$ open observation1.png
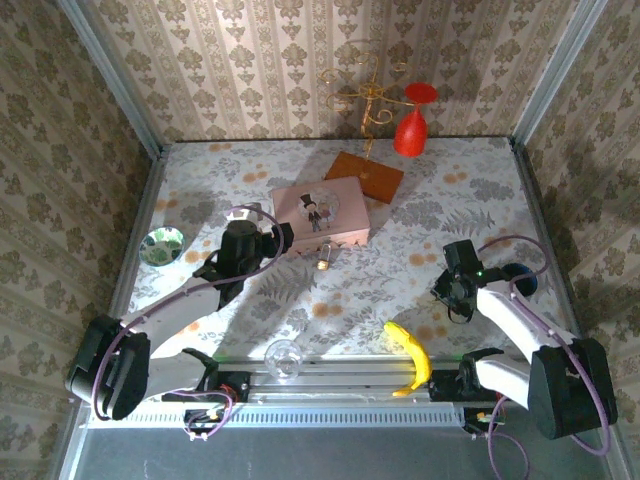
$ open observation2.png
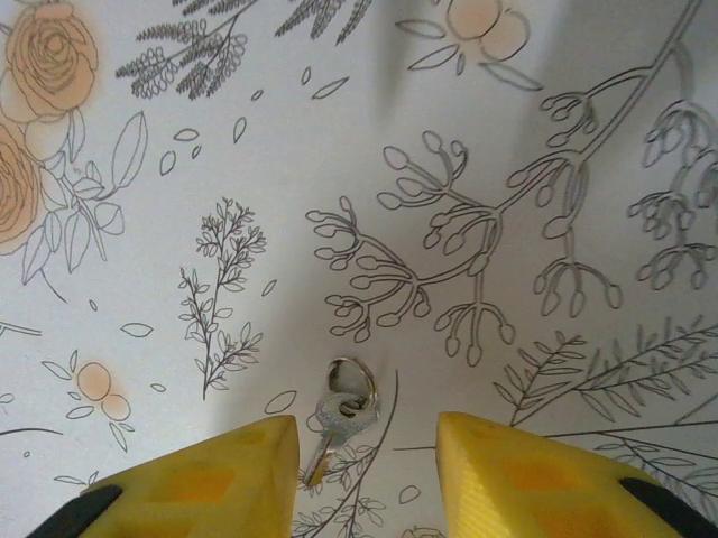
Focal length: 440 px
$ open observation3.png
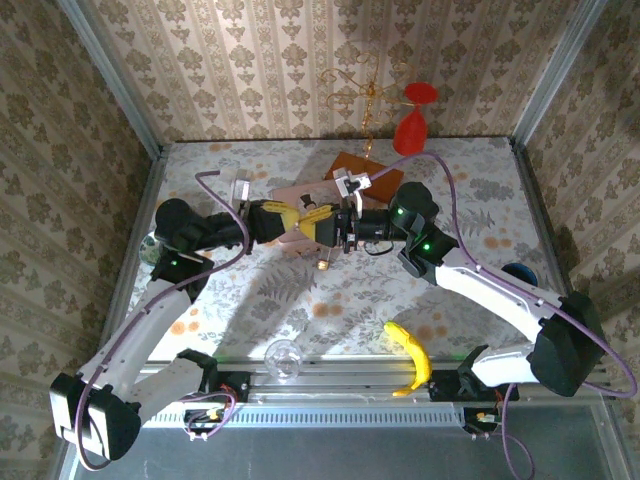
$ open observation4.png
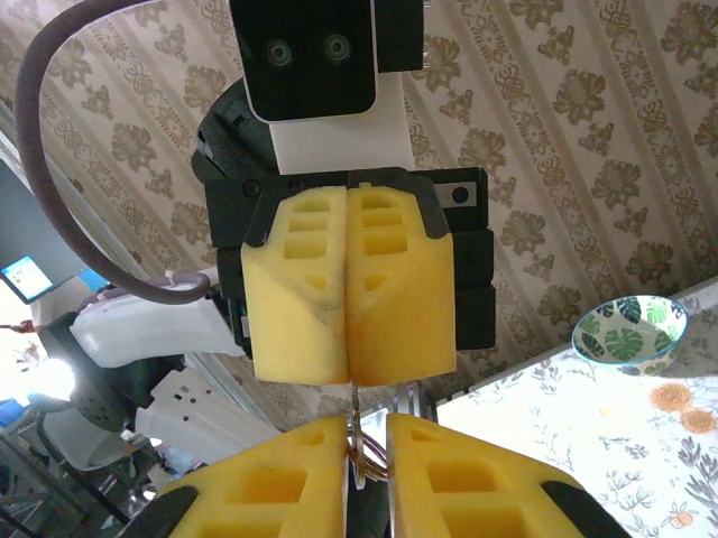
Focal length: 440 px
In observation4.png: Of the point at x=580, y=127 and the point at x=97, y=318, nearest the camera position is the point at x=97, y=318.
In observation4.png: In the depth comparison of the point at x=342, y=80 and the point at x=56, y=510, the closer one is the point at x=342, y=80.
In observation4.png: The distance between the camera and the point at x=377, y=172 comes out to 0.144 meters.
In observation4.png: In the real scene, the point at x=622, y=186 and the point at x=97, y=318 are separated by 0.656 meters, point to point.
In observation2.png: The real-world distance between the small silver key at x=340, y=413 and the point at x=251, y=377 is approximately 0.026 meters.
